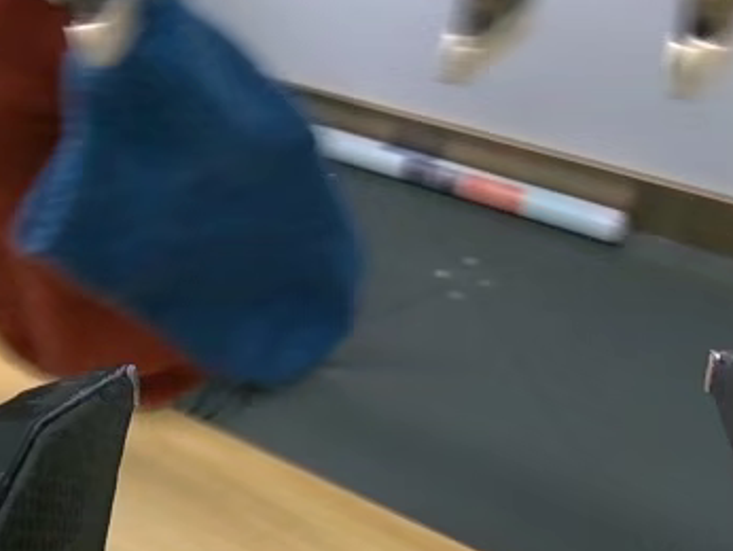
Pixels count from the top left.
Question: the depth at pixel (524,217)? Answer in inches. Digits only.
Answer: 50.3

Question: the depth at pixel (323,494)? Answer in inches. Digits only.
Answer: 12.6

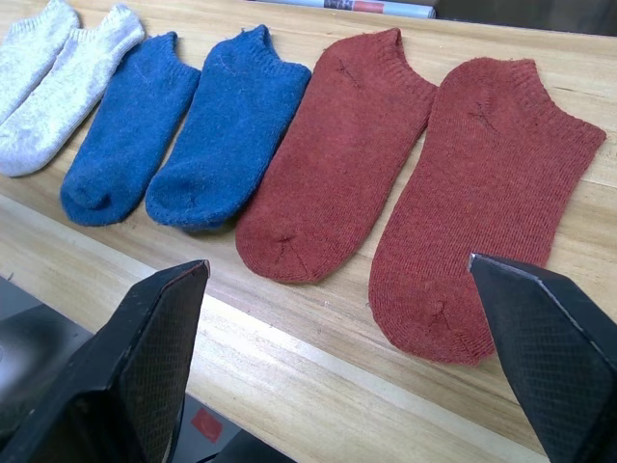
Question: the depth at pixel (580,86)? Answer in inches. Digits only.
Answer: 9.4

Question: the depth at pixel (381,206)? Answer in inches. Digits only.
Answer: 9.2

